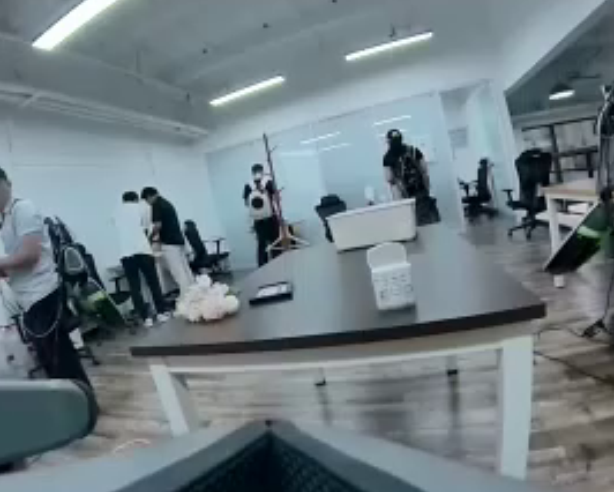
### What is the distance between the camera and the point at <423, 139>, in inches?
207.4

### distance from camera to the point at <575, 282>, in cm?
235.3

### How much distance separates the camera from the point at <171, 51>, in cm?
454.2

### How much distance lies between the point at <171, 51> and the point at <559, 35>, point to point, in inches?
193.5

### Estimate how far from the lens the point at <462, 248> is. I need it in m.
0.985

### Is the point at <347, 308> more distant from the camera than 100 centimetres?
nope

